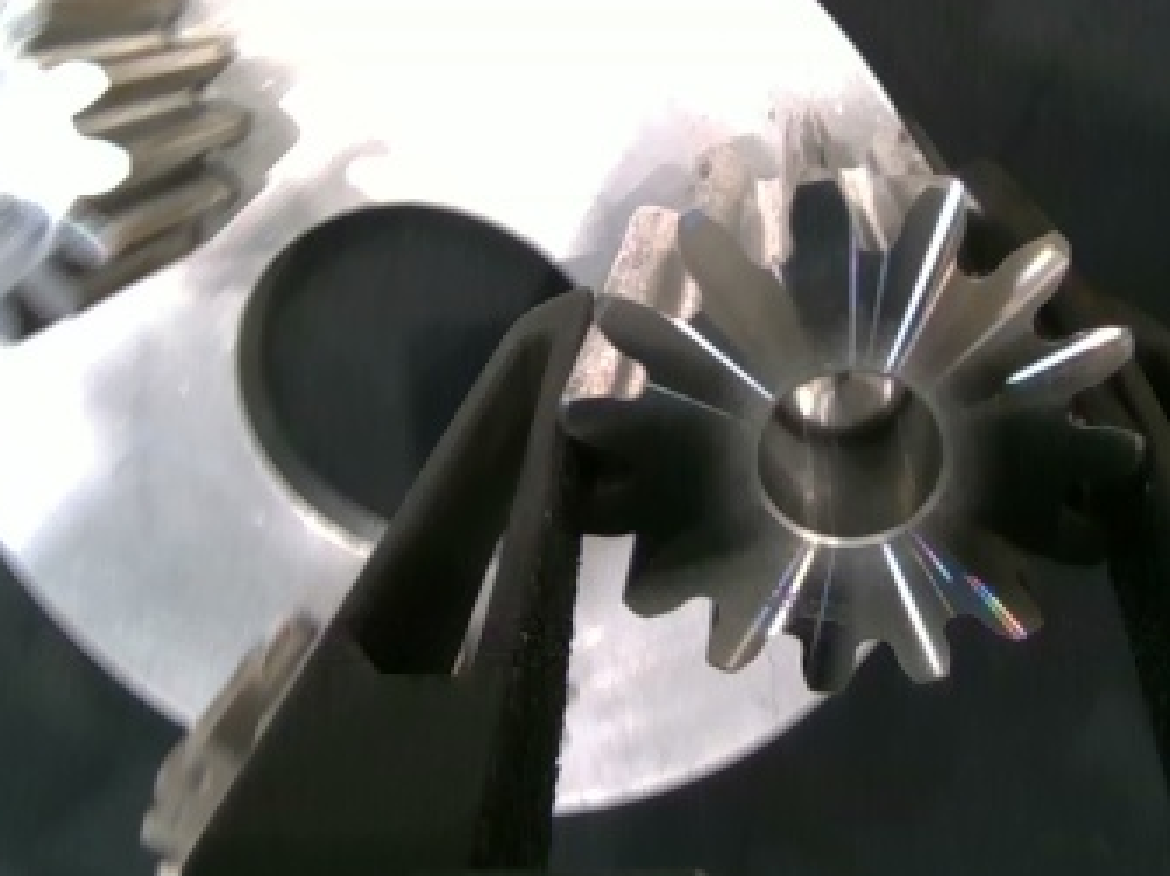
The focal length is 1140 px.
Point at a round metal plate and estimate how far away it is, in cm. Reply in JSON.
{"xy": [511, 26], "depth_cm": 12.5}
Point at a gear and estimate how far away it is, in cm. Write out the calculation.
Pixel: (843, 444)
Endpoints: (606, 458), (1068, 410)
Apparent size = √((1068 − 606)² + (458 − 410)²) = 464 px
Real size ≈ 4.0 cm
Distance from the camera = focal length × real size ÷ apparent size = 1140 × 4.0 ÷ 464 = 9.8 cm
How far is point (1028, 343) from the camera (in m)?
0.093
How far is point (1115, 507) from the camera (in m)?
0.099
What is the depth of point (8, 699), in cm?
17.8
